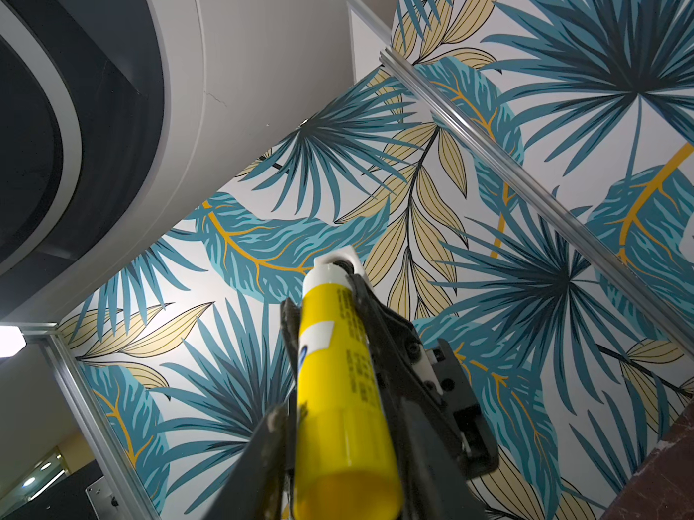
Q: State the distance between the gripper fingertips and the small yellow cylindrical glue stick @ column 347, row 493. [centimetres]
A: 2.0
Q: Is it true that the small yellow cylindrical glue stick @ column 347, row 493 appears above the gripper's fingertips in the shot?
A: no
